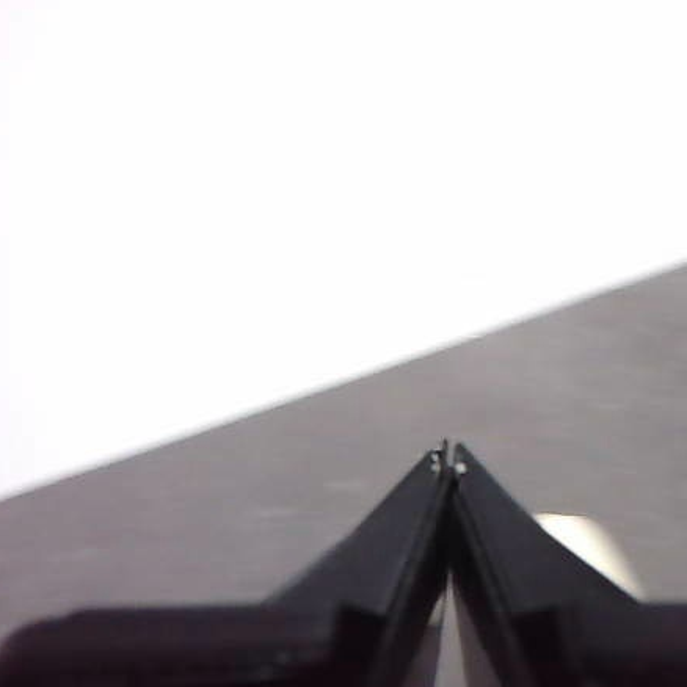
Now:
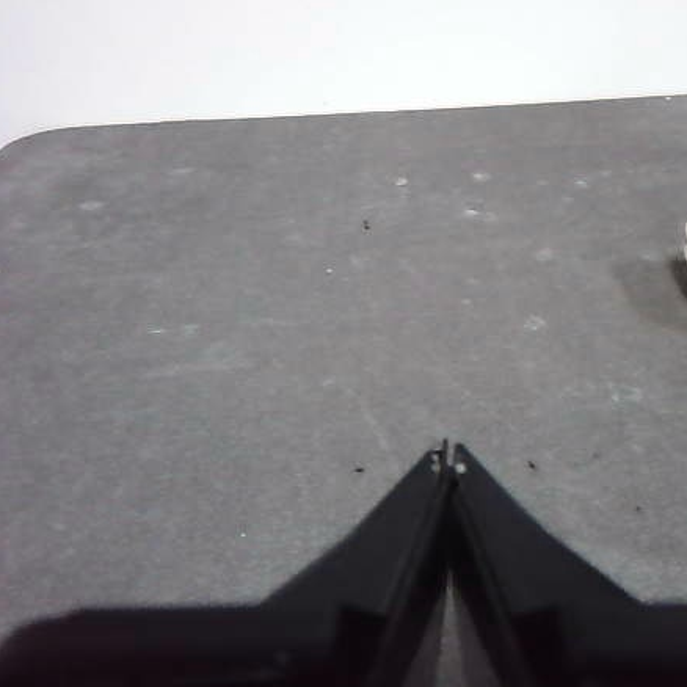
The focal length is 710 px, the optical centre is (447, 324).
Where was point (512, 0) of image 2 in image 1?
[319, 305]
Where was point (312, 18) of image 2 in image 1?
[144, 366]
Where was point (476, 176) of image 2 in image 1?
[324, 487]
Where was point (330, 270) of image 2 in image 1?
hidden
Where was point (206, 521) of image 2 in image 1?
out of view
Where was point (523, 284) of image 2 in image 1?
hidden
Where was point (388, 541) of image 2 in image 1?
on the gripper
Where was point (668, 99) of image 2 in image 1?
[473, 340]
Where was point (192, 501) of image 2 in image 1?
out of view
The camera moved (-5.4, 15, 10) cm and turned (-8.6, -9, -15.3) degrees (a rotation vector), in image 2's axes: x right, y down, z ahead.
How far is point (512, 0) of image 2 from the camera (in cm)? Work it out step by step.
Same point in image 1: (319, 305)
Lens distortion: small
Corrected for the turn = (319, 305) rotated by (8.6, 9, 15.3) degrees = (453, 181)
Shift in y = 181 − 0 = 181 px
Pixels from centre = 181 − 324 = -143 px
Depth = (focal length × move down − pixels from centre × move ahead) ÷ shift = (710 × 15 − (-143) × 10) ÷ 181 = (10650 − (-1430)) ÷ 181 = 12080 ÷ 181 = 66.7 cm
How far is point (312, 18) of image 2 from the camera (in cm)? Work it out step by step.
Same point in image 1: (144, 366)
Lens distortion: small
Corrected for the turn = (144, 366) rotated by (8.6, 9, 15.3) degrees = (279, 197)
Shift in y = 197 − 18 = 179 px
Pixels from centre = 197 − 324 = -127 px
Depth = (focal length × move down − pixels from centre × move ahead) ÷ shift = (710 × 15 − (-127) × 10) ÷ 179 = (10650 − (-1270)) ÷ 179 = 11920 ÷ 179 = 66.6 cm
